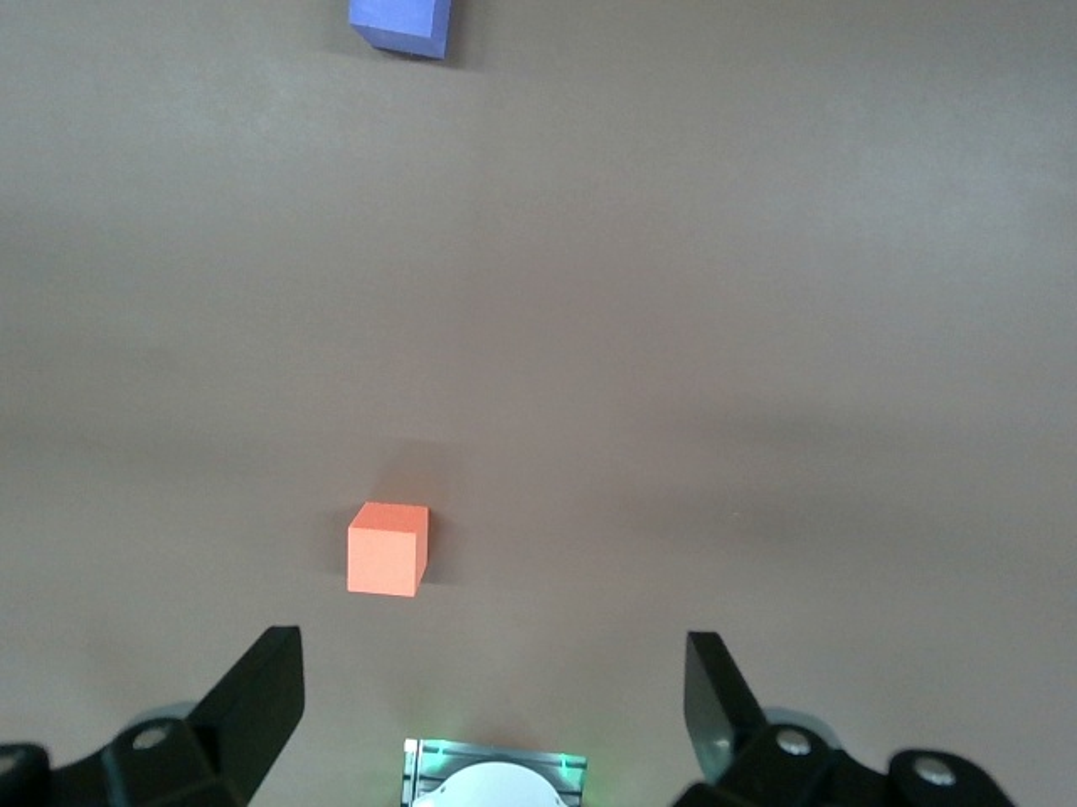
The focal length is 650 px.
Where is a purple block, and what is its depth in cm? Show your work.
Position in the image: (401, 26)
Endpoints: (357, 30), (448, 30)
Apparent size = 448 - 357 = 91 px
True size ~ 6.8 cm
Distance = focal length * true size / apparent size = 650 * 6.8 / 91 = 48.6 cm
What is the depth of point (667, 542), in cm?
63.4
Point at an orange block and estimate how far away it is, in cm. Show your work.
Position in the image: (389, 548)
Endpoints: (384, 594), (391, 503)
Apparent size = sqrt((391 - 384)**2 + (594 - 503)**2) = 91 px
True size ~ 8.3 cm
Distance = focal length * true size / apparent size = 650 * 8.3 / 91 = 59.3 cm
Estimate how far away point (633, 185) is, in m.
0.548
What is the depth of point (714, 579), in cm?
64.4
